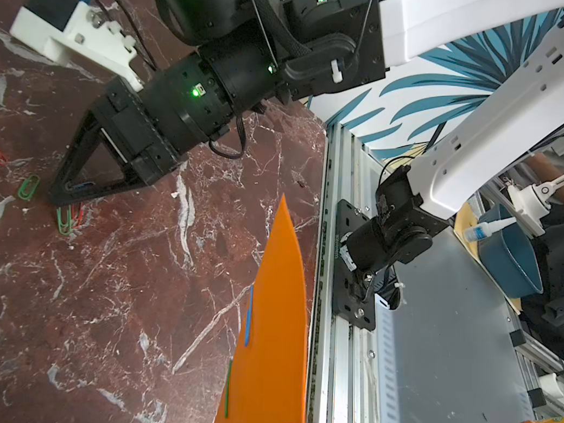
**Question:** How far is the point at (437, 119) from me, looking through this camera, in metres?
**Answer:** 0.721 m

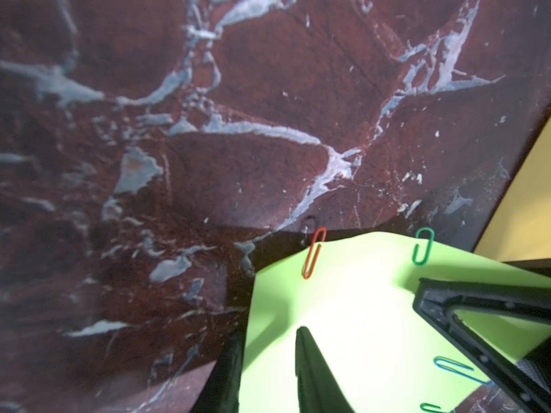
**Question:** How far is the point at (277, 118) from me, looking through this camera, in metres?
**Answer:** 0.081 m

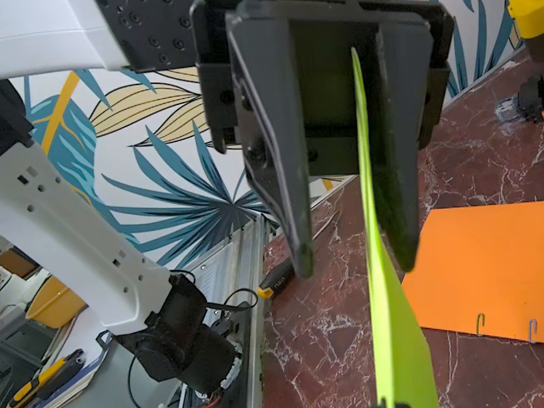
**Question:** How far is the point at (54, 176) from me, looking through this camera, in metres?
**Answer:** 0.437 m

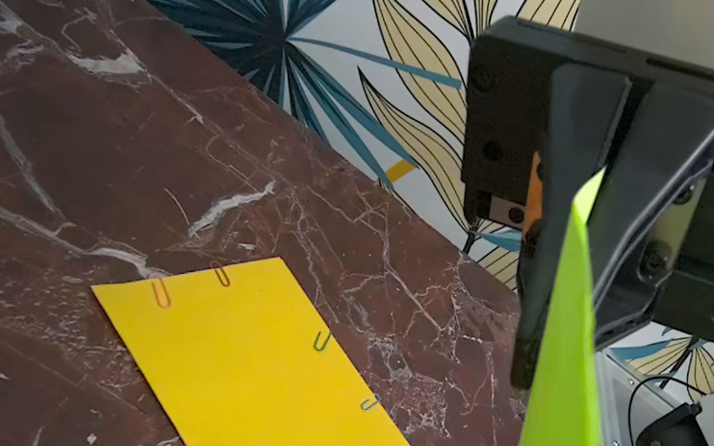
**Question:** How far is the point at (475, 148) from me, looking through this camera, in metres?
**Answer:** 0.182 m

